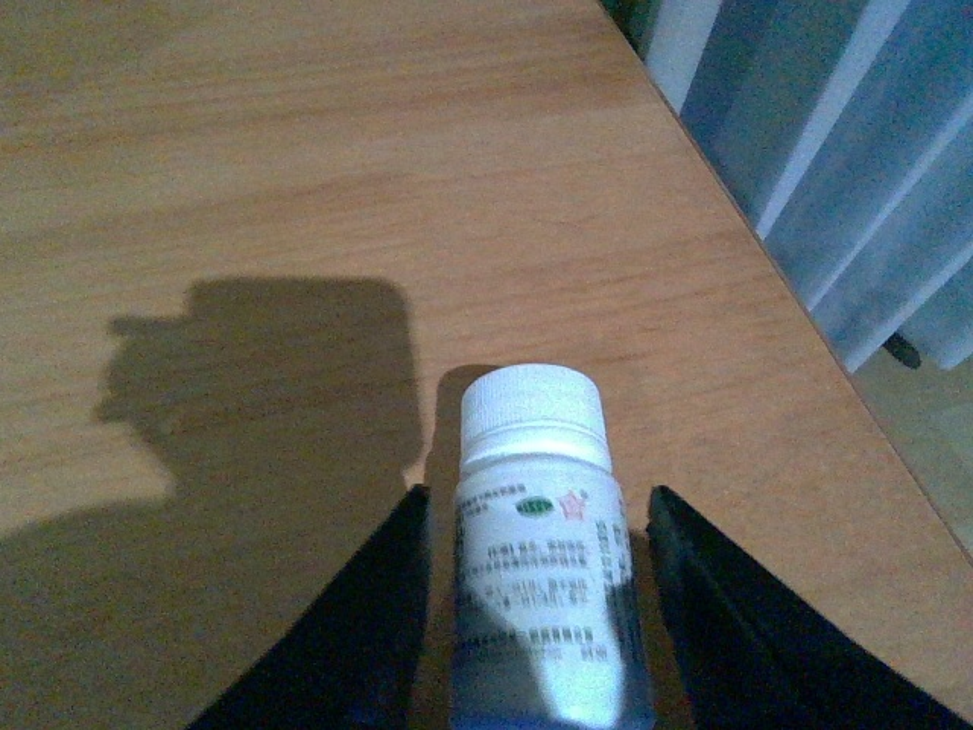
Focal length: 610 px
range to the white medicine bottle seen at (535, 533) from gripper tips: 0.013 m
